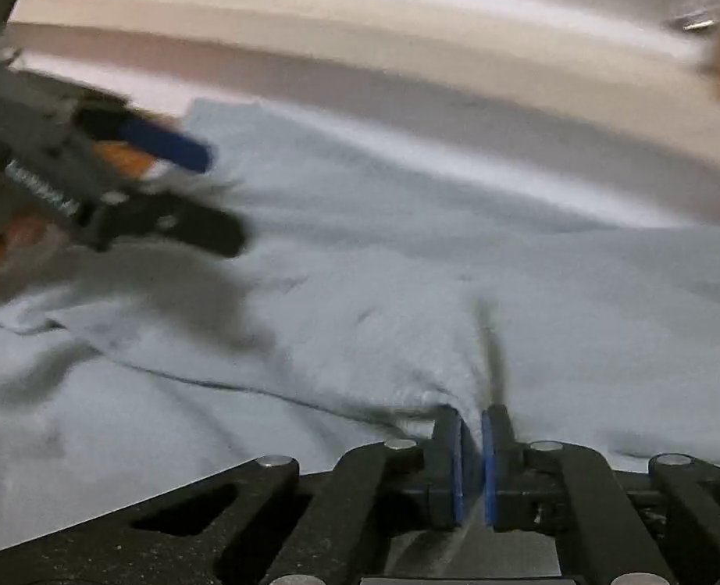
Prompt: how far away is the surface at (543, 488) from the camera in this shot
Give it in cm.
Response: 9

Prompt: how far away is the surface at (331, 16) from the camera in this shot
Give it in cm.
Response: 32

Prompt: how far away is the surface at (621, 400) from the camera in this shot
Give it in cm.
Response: 21

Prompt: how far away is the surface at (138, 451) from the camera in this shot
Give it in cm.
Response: 20

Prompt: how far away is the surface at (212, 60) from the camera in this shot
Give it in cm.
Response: 41

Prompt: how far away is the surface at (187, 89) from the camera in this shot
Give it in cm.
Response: 44

